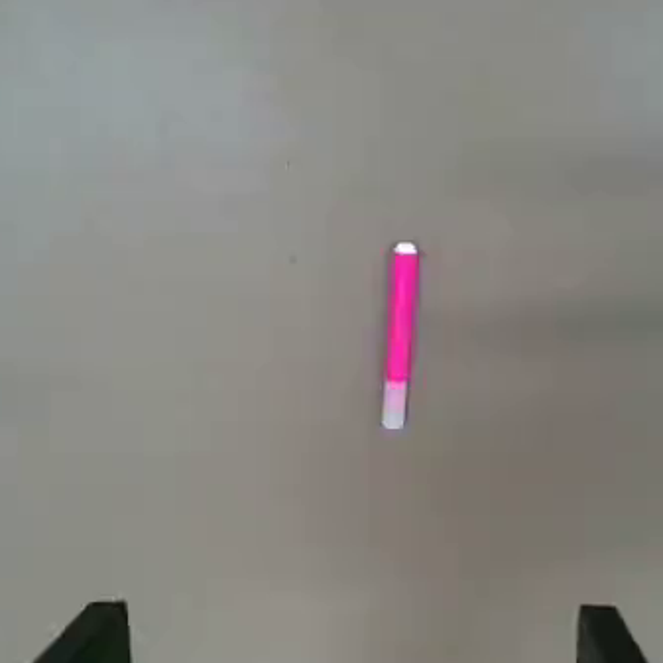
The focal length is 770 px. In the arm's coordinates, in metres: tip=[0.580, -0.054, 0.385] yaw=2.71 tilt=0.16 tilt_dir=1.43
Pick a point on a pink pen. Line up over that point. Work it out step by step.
Pink pen: at (400, 333)
Where the gripper would land: (371, 288)
Error right in the image ≈ 0.020 m
Error up in the image ≈ -0.031 m
Image right, in the arm's axes = (cos(yaw), sin(yaw)) = (cos(2.71), sin(2.71)) = (-0.908, 0.418)
Image up, in the arm's axes = (-sin(yaw), cos(yaw)) = (-0.418, -0.908)
Move = error right · image right + error up · image up = 0.020 · (-0.908, 0.418) + (-0.031) · (-0.418, -0.908) = (-0.005, 0.037) m
Target = tip + move = (0.580, -0.054) + (-0.005, 0.037) = (0.575, -0.017) m
Distance to move = √((-0.005)² + 0.037²) = 0.037 m
Lined up already (within 0.02 m)? 0.037 ≥ 0.02, so no
